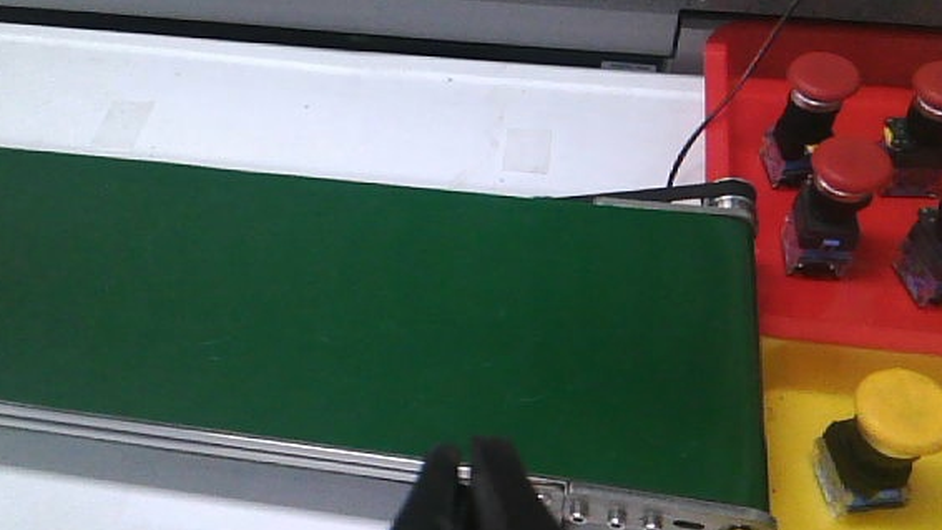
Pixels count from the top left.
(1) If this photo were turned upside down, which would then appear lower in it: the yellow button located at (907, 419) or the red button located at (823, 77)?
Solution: The red button.
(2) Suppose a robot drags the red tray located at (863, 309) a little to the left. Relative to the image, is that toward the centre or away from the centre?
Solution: Toward the centre.
